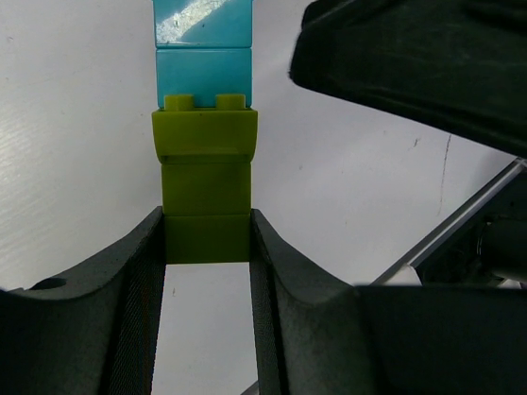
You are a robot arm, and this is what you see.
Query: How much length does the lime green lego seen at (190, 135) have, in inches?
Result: 1.3 inches
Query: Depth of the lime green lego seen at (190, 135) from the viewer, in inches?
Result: 4.8 inches
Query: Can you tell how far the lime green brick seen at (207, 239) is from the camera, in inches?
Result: 5.3 inches
